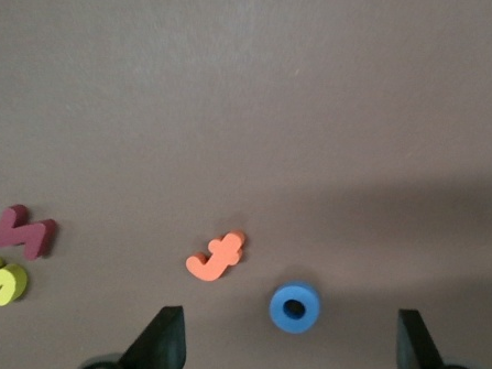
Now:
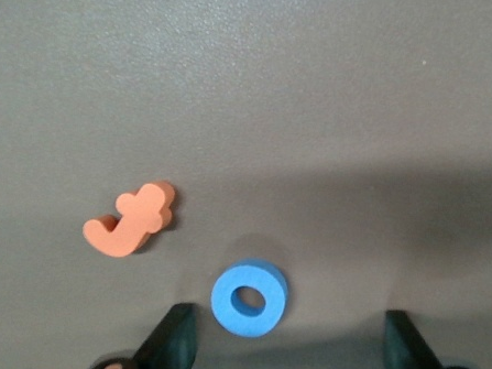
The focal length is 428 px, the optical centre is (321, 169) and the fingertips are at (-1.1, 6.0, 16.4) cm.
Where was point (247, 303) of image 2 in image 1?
[293, 311]
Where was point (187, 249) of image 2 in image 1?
[254, 275]
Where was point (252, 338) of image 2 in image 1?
[297, 334]
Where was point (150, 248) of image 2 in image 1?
[230, 275]
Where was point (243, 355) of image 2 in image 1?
[290, 346]
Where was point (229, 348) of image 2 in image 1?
[280, 342]
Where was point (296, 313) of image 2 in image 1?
[326, 316]
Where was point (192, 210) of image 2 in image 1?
[256, 249]
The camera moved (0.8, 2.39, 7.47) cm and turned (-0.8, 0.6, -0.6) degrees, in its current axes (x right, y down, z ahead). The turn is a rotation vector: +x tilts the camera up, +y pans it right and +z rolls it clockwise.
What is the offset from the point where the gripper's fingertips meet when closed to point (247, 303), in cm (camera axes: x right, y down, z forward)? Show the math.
Same point in image 1: (293, 311)
Lens distortion: small
Without the rotation = (293, 311) rotated by (0.8, -0.6, 0.6) degrees = (287, 304)
Parallax in x = 287 − 247 = 40 px
Pixels from centre = 287 − 321 = -34 px
Depth = (focal length × move right − pixels from centre × move ahead) / parallax = (428 × 0.8 − (-34) × 7.47) / 40 = (342.4 − (-253.98)) / 40 = 596.38 / 40 = 14.9 cm
Right of the camera = (x − centre x) × depth / focal length = (247 − 321) × 14.9 / 428 = -2.6 cm
Down from the camera = (y − centre y) × depth / focal length = (303 − 169) × 14.9 / 428 = 4.7 cm
From the fingertips = (right, down, depth) − fingertips = (-2.6, 4.7, 14.9) − (-1.1, 6.0, 16.4) = (-1.5, -1.3, -1.5) cm
Between the fingers? maybe
